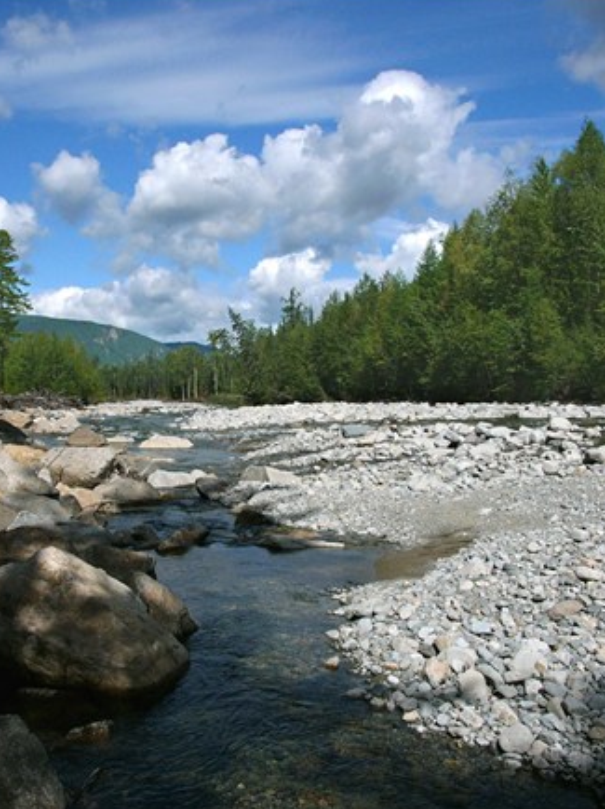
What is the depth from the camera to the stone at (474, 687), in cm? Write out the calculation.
Edge pixels: (474, 669), (474, 704)
Physical span across the view ≈ 31.8 cm
Apparent span = 704 − 669 = 35 px
Focal length ≈ 700 px
Depth = focal length × physical span ÷ apparent span = 700 × 31.8 ÷ 35 = 636.0 cm
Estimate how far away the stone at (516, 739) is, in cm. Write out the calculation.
Edge pixels: (497, 738), (535, 738)
Physical span across the view ≈ 29.5 cm
Apparent span = 535 − 497 = 38 px
Depth = focal length × physical span ÷ apparent span = 700 × 29.5 ÷ 38 = 543.4 cm
